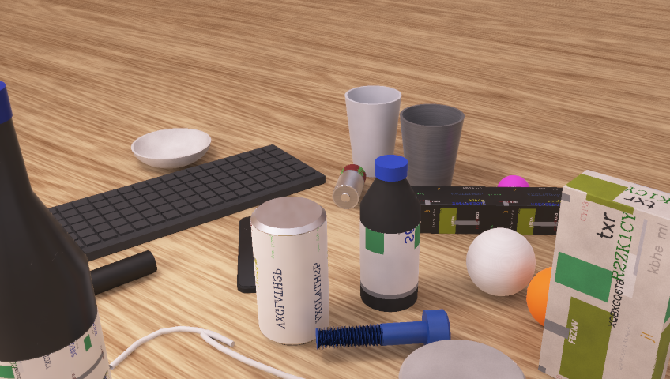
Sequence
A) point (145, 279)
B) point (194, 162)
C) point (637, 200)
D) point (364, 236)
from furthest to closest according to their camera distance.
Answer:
1. point (194, 162)
2. point (145, 279)
3. point (364, 236)
4. point (637, 200)

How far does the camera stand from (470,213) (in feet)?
2.69

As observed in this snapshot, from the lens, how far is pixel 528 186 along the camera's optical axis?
2.852 ft

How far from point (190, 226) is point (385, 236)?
11.26 inches

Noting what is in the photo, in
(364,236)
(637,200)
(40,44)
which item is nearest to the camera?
(637,200)

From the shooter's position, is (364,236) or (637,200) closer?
(637,200)

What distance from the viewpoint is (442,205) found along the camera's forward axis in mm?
817

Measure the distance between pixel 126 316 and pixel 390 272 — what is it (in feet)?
0.85

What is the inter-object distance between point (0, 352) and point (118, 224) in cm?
42.4

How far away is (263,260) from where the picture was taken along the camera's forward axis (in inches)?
24.60

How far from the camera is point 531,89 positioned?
1.27 meters

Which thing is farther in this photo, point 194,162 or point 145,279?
point 194,162

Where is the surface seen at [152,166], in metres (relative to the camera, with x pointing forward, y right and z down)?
(1.012, -0.254, -0.031)

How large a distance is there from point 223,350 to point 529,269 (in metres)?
0.30

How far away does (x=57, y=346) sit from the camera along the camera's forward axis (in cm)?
42.5

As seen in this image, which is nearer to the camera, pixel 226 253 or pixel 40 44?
pixel 226 253

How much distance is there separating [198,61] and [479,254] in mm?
924

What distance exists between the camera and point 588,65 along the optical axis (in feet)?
4.56

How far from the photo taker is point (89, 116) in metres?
1.19

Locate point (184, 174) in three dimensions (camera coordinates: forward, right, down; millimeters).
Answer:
(950, -196, -20)

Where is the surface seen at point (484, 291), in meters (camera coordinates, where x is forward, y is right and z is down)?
(0.714, 0.146, 0.100)

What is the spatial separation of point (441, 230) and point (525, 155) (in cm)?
25.9

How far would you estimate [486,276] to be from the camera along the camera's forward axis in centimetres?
69.3
